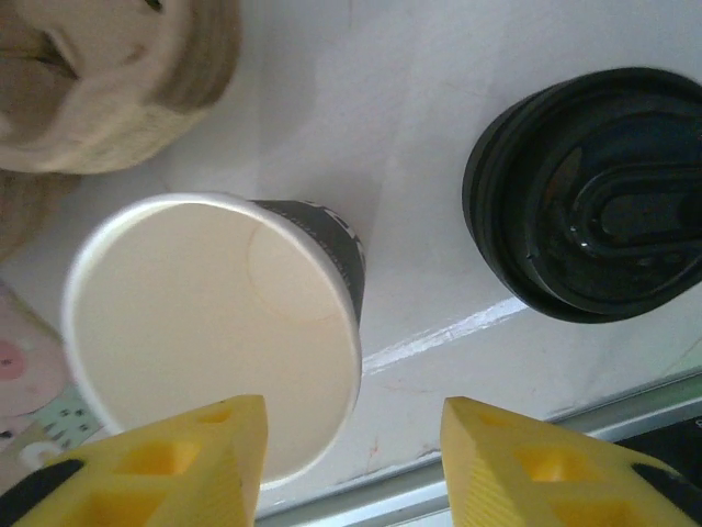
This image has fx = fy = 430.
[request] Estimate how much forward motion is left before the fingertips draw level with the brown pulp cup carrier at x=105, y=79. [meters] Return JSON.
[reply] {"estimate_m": 0.079}
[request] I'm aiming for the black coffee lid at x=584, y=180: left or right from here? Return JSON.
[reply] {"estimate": "right"}
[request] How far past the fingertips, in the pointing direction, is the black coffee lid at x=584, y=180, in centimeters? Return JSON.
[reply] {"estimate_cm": 6.5}
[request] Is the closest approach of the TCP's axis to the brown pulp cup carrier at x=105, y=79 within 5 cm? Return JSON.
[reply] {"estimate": false}
